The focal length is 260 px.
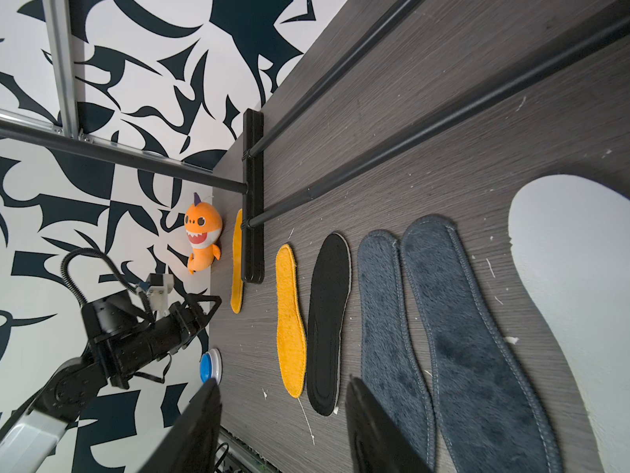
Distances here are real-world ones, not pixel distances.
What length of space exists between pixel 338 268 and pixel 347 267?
0.062ft

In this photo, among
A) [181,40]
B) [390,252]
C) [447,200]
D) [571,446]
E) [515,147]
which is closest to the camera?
[571,446]

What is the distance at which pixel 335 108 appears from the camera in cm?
43.6

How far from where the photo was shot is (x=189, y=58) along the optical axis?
0.53 metres

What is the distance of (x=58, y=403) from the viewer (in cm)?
32.0

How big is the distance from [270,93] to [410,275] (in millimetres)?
536

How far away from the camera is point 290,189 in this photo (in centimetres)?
51.1

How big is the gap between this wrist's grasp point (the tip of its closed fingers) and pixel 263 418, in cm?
50.0

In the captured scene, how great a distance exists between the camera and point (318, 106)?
471 millimetres

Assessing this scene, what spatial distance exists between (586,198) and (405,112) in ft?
0.62

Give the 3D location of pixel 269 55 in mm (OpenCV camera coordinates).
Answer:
(-98, -351, 548)

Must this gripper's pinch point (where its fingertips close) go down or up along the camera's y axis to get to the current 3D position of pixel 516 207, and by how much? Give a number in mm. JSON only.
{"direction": "up", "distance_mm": 74}

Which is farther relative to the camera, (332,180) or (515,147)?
(332,180)

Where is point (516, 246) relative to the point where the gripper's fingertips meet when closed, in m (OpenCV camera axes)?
(0.170, -0.044, 0.138)

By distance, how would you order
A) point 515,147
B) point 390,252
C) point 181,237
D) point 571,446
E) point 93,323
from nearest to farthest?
point 571,446, point 515,147, point 390,252, point 93,323, point 181,237

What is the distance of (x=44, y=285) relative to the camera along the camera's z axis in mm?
583

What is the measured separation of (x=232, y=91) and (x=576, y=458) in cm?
73.3

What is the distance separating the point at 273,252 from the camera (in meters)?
0.54

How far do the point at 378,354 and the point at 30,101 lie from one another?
0.89m

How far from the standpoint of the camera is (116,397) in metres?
0.64

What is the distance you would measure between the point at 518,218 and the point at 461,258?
5.4 centimetres

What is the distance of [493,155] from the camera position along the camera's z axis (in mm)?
260

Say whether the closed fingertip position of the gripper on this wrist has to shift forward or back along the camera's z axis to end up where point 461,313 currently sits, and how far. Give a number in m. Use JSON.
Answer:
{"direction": "forward", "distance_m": 0.167}

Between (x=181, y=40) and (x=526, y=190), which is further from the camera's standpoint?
(x=181, y=40)

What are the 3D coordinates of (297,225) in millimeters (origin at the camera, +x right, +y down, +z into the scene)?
(-34, -18, 479)

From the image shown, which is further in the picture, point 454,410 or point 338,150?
point 338,150

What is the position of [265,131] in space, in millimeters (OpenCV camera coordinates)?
(-118, -229, 614)
